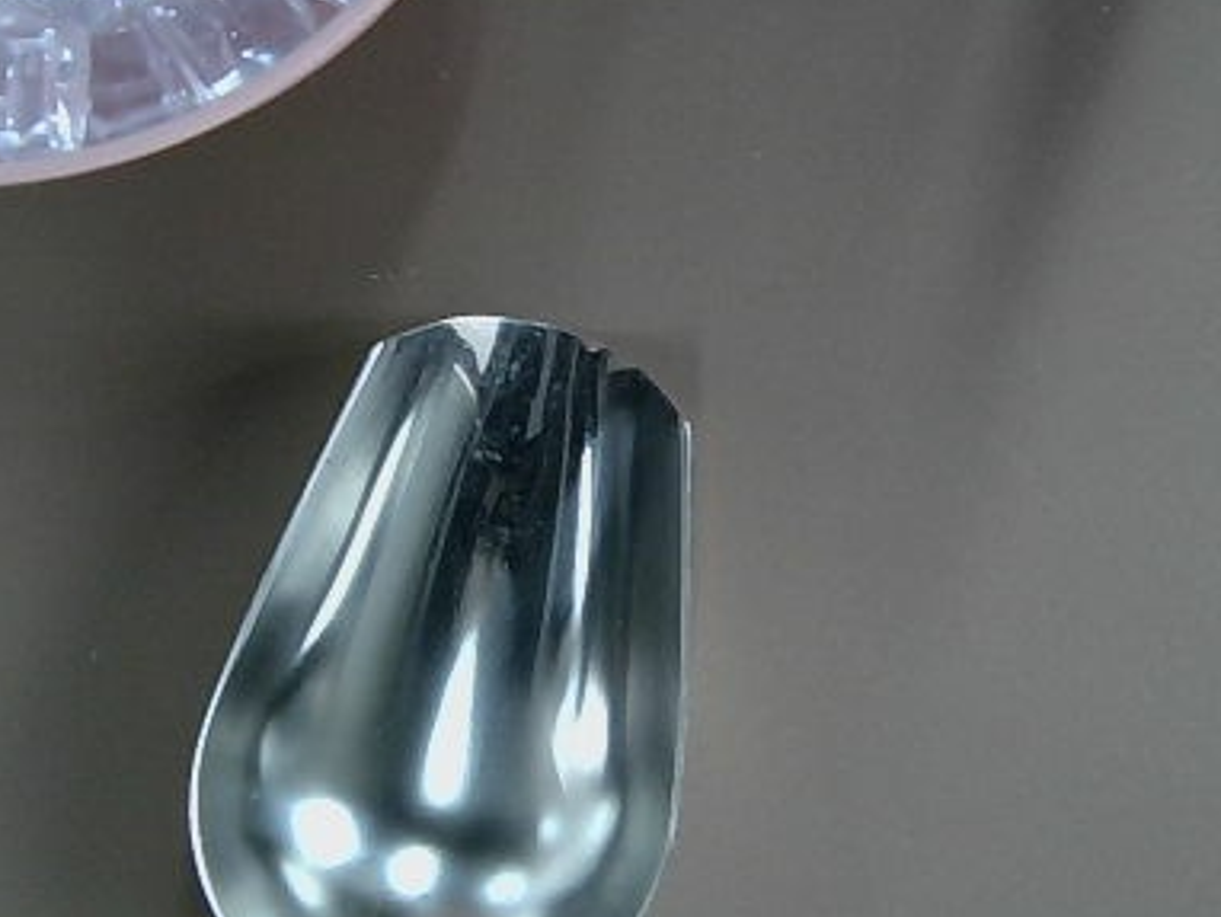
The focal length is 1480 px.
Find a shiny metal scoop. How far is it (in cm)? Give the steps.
Pixel: (436, 768)
Edges: (201, 741), (677, 759)
Size in pixels = sqrt((677 - 201)^2 + (759 - 741)^2) = 476 px
Physical size: about 9.6 cm
Distance = focal length * physical size / size in pixels = 1480 * 9.6 / 476 = 29.8 cm
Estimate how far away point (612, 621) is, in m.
0.310
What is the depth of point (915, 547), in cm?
33.3
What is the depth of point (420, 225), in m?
0.327
